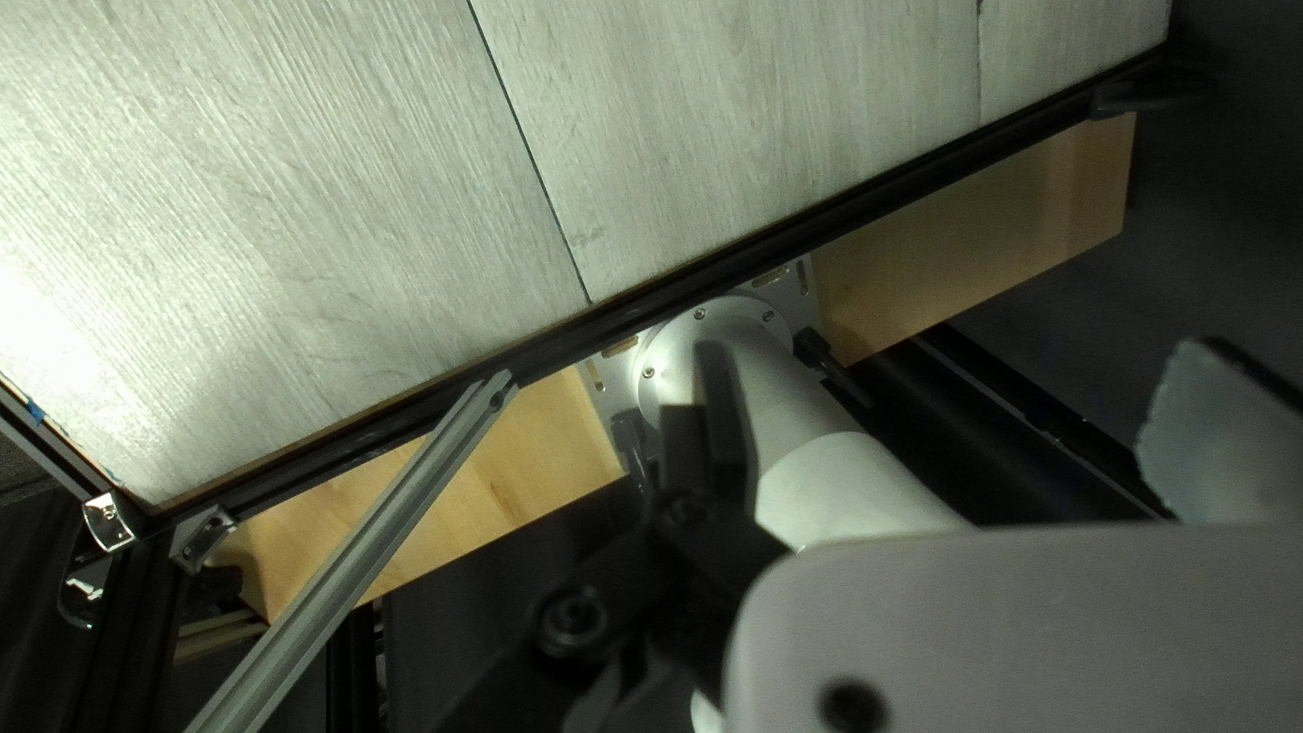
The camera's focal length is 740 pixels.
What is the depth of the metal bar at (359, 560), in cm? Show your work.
True size ~ 2.7 cm
Endpoints: (339, 544), (378, 576)
Size in pixels = sqrt((378 - 339)**2 + (576 - 544)**2) = 50 px
Distance = focal length * true size / size in pixels = 740 * 2.7 / 50 = 40.0 cm
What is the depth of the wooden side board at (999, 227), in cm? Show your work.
True size ~ 28.6 cm
Endpoints: (819, 314), (1129, 165)
Size in pixels = sqrt((1129 - 819)**2 + (314 - 165)**2) = 344 px
Distance = focal length * true size / size in pixels = 740 * 28.6 / 344 = 61.5 cm
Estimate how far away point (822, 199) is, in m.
0.510
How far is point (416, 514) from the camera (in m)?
0.415
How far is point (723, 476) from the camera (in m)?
0.114
